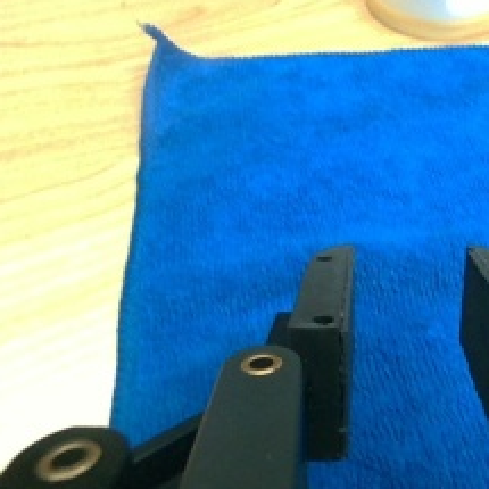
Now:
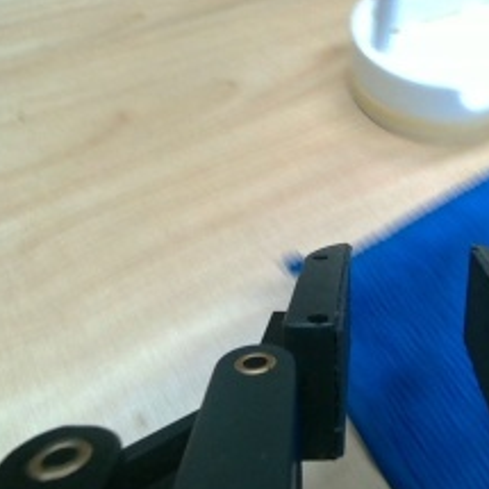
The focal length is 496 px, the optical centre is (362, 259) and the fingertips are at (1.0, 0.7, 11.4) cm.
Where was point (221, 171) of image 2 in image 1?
[275, 46]
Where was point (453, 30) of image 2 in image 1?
out of view
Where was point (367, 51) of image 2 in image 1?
out of view
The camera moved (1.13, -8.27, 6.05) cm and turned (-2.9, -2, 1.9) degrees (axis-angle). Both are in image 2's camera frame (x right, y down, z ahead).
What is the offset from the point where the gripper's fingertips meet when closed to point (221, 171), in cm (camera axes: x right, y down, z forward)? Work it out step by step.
Match in image 1: (275, 46)
Lens distortion: small
Corrected for the turn = (275, 46) rotated by (2.9, 2, -1.9) degrees = (283, 20)
Disparity in y = 20 - 171 = -151 px
Pixels from centre = 20 - 259 = -239 px
Depth = (focal length * move down - pixels from centre * move ahead) / disparity = (496 * (-8.27) - (-239) * 6.05) / (-151) = (-4101.92 - (-1445.95)) / (-151) = -2655.97 / (-151) = 17.6 cm
Right of the camera = (x - centre x) * depth / focal length = (221 - 362) * 17.6 / 496 = -5.0 cm
Down from the camera = (y - centre y) * depth / focal length = (171 - 259) * 17.6 / 496 = -3.1 cm
Offset = (right, down, depth) - fingertips = (-5.0, -3.1, 17.6) - (1.0, 0.7, 11.4) = (-6.0, -3.8, 6.2) cm
Would closing now pinch that exact spot? no
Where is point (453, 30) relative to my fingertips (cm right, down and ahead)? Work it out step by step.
Match in image 1: out of view, so can't triangulate
Estimated depth ≈ 20.4 cm
Right of the camera = (x - centre x) * depth / focal length = (453 - 362) * 20.4 / 496 = 3.7 cm
Down from the camera = (y - centre y) * depth / focal length = (30 - 259) * 20.4 / 496 = -9.4 cm
Offset = (right, down, depth) - fingertips = (3.7, -9.4, 20.4) - (1.0, 0.7, 11.4) = (2.7, -10.1, 9.0) cm
Would closing now pinch that exact spot? no
